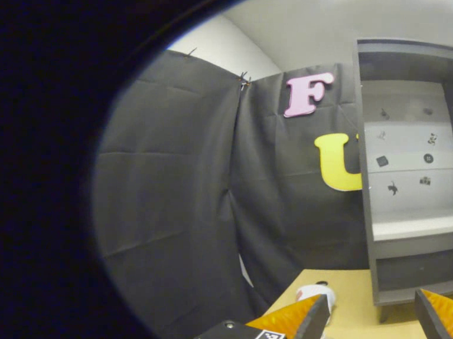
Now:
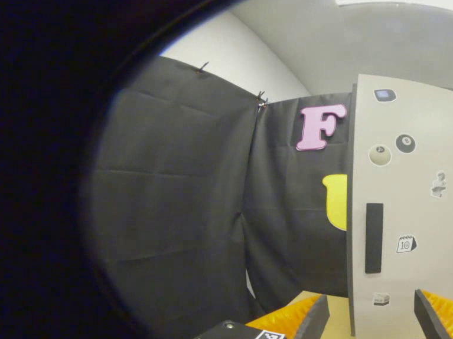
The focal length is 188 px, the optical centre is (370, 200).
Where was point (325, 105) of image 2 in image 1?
[311, 75]
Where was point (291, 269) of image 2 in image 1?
[288, 245]
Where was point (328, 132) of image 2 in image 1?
[317, 98]
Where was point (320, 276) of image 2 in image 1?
[323, 248]
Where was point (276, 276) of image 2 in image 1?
[272, 255]
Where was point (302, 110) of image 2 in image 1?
[288, 81]
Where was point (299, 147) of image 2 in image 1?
[287, 114]
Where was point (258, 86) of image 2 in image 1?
[240, 68]
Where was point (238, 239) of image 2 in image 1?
[227, 218]
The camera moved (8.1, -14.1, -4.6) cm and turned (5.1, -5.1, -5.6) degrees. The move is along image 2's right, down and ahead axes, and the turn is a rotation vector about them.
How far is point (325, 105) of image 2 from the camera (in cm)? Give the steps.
Same point in image 1: (311, 75)
Lens distortion: too large to triangulate
Depth by eye ≈ 97.4 cm
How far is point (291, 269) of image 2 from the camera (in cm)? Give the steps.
Same point in image 1: (288, 245)
Lens distortion: too large to triangulate
Depth by eye ≈ 93.4 cm
